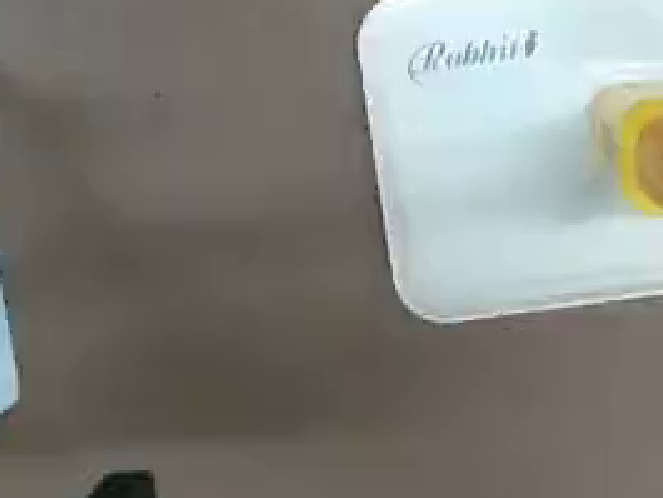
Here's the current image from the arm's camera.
How far into the scene is the surface at (554,36), counting from the camera? (Unit: cm)
I'd say 60.7 cm.

Depth estimate for the surface at (661,399), please. (Unit: cm)
Maybe 64.6 cm.

Tell me the distance between the surface at (554,36) and the surface at (371,186). (Unit: cm)
About 15.7 cm, straight-line.

Give me the range from the camera to the surface at (334,173). (Unit: cm)
It's 65.5 cm away.

How far off is the surface at (371,186) from whoever took this picture? (Unit: cm)
I'd estimate 65.2 cm.

